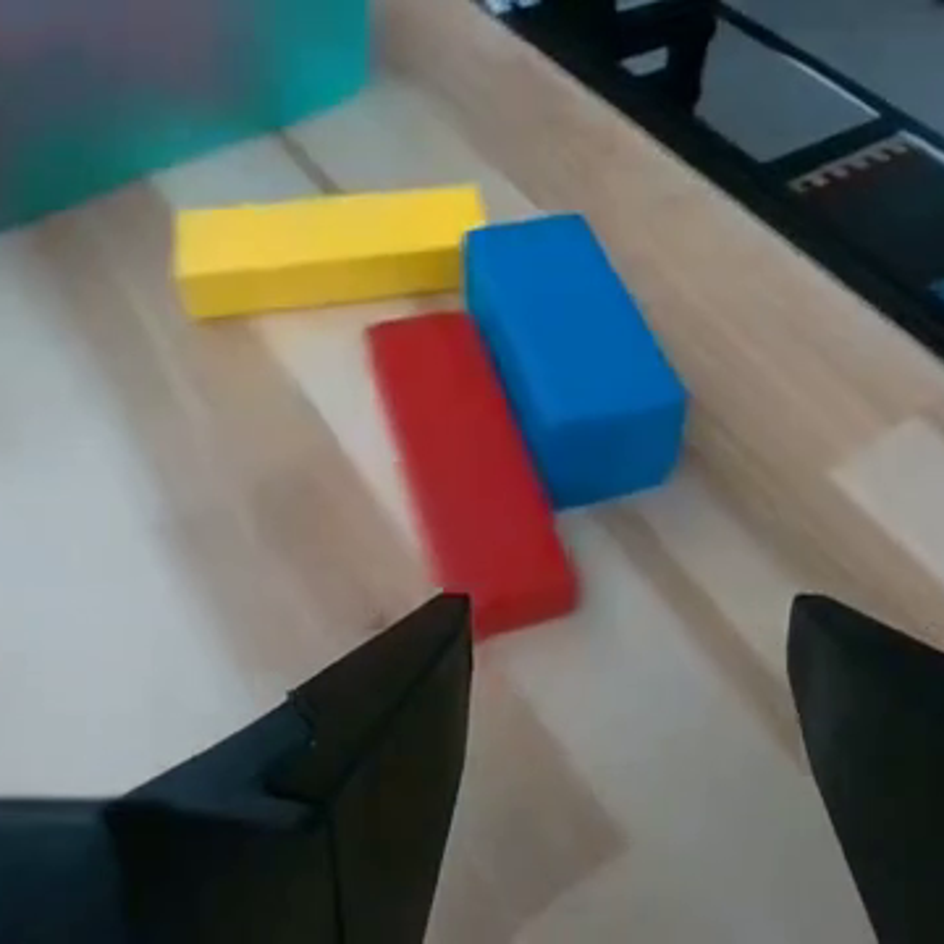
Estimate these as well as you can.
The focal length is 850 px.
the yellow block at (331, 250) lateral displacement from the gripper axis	Left by 7 cm.
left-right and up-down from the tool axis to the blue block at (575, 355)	Left by 1 cm, up by 2 cm.
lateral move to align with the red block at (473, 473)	Left by 3 cm.
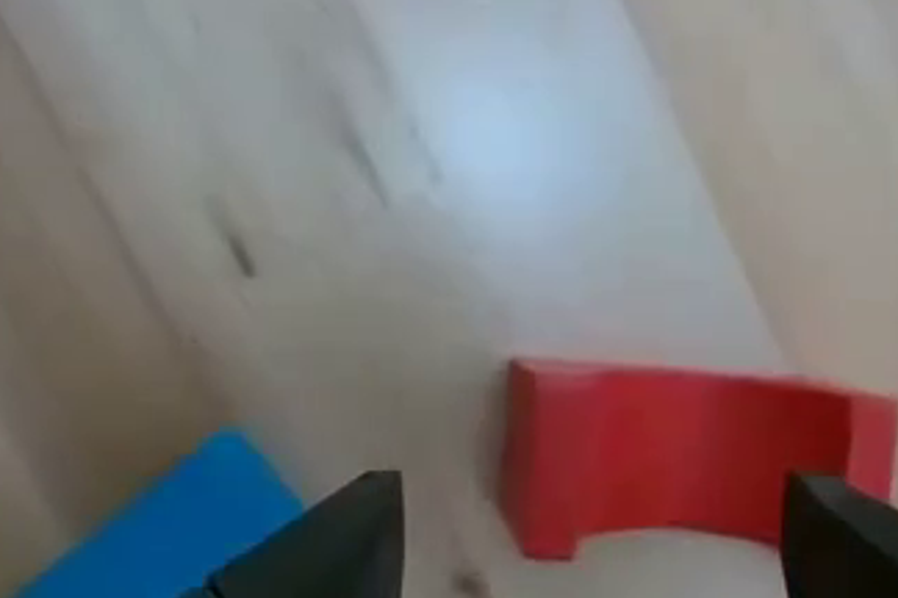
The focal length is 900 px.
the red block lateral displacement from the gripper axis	Right by 2 cm.
